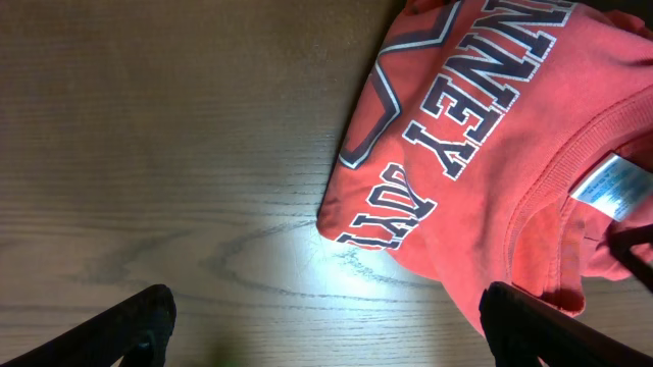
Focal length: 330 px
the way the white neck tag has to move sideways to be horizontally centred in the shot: left.
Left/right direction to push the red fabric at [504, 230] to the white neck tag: right.
